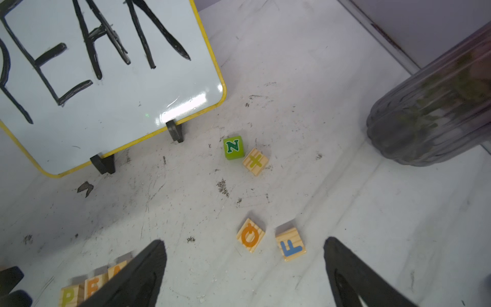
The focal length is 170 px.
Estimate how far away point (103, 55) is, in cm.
25.2
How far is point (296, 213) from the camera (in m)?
0.25
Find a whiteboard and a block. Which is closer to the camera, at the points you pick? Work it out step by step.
Whiteboard: at (121, 105), depth ≈ 27.4 cm
Block: at (251, 233), depth ≈ 23.3 cm
Comparison: 23.3 < 27.4
Closer: block
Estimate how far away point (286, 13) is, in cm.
36.4
